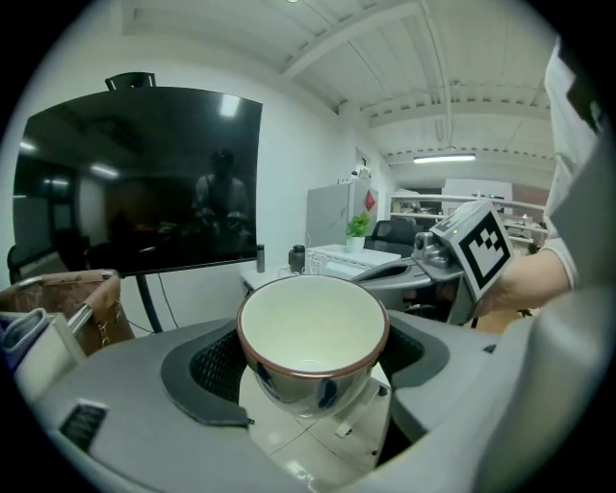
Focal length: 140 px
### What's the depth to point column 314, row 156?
Somewhere near 146.6 centimetres.

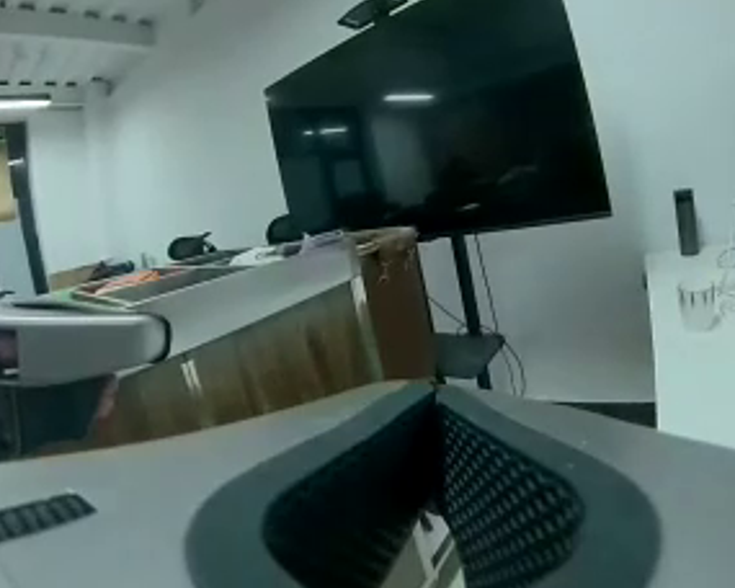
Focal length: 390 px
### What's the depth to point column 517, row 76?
Somewhere near 79.9 centimetres.

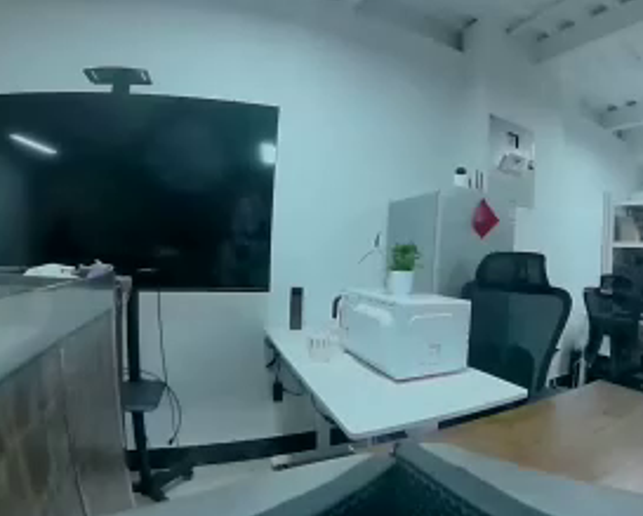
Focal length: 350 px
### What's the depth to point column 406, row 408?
Somewhere near 85.8 centimetres.

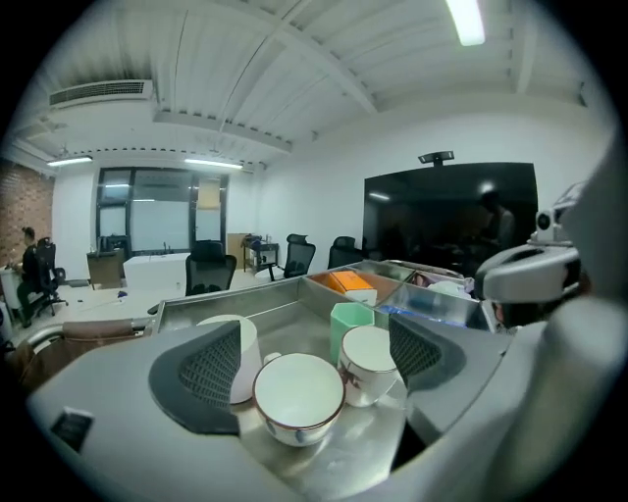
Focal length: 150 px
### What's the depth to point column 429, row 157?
Somewhere near 80.5 centimetres.

